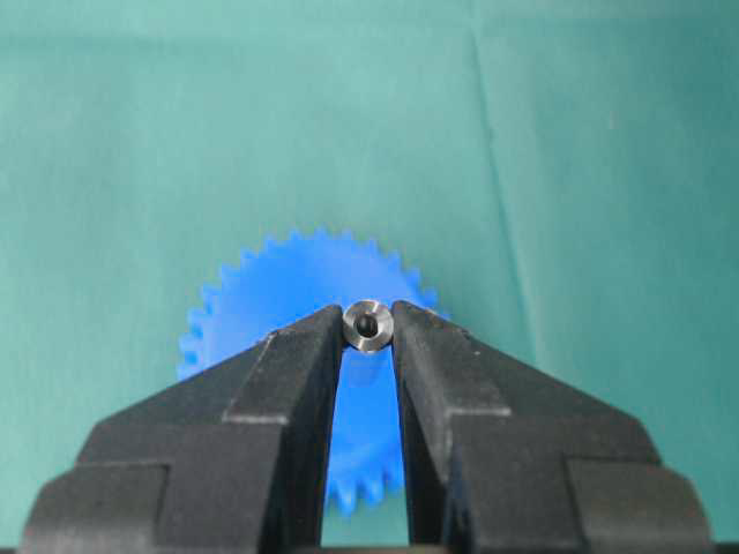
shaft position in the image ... <371, 323>
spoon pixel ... Not in frame.
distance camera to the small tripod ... Not in this picture.
